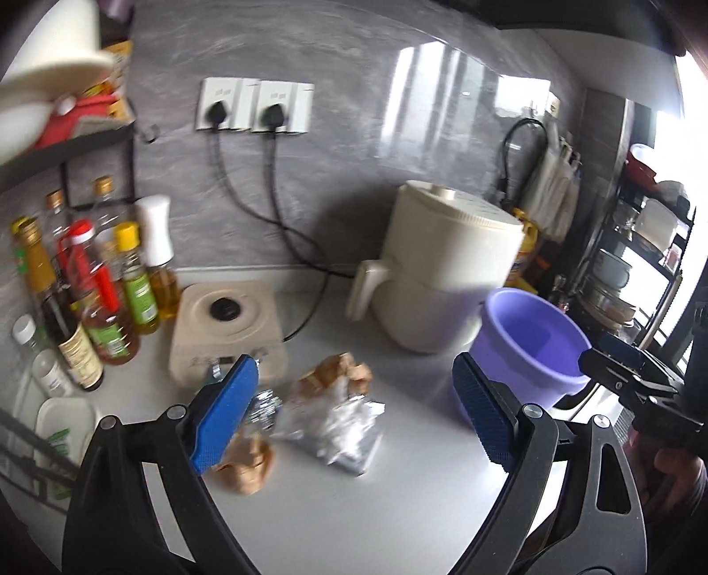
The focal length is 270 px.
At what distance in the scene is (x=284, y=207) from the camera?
457 mm

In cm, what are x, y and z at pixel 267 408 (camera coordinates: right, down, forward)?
(-10.1, 14.6, 28.3)

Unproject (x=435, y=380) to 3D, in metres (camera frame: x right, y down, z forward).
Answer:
(0.133, 0.157, 0.410)

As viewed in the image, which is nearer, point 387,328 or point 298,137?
point 298,137

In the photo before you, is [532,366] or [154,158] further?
[154,158]

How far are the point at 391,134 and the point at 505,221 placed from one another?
25.4 centimetres

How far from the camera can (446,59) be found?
37.2 centimetres

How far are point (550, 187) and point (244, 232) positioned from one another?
75.7 centimetres

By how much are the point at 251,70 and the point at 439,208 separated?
0.357 metres

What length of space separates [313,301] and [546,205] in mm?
656

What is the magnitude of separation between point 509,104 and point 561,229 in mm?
408

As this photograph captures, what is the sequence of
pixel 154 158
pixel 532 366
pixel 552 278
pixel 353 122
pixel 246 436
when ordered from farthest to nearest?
pixel 552 278 → pixel 353 122 → pixel 154 158 → pixel 246 436 → pixel 532 366

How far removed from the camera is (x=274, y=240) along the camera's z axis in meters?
0.484

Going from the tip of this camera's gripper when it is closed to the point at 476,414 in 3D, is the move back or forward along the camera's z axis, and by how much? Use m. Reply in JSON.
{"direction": "back", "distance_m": 0.047}

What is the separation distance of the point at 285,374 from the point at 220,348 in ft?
0.331

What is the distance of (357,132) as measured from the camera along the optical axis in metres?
0.421

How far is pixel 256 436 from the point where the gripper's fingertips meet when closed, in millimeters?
230

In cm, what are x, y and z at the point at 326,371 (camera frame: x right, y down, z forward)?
(-3.1, 10.2, 30.4)

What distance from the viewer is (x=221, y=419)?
0.074 m

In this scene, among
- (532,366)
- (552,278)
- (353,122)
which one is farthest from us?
(552,278)

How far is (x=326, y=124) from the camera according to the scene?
1.302 ft

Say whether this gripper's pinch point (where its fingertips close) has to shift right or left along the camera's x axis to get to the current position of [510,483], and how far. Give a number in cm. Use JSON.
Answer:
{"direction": "right", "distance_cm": 3.8}

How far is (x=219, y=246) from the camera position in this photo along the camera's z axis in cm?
44.8

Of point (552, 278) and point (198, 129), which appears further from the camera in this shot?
point (552, 278)

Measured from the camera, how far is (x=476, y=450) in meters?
0.303

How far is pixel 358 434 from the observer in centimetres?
26.9

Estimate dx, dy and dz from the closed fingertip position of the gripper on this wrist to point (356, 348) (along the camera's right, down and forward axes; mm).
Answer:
(6, 73, 314)
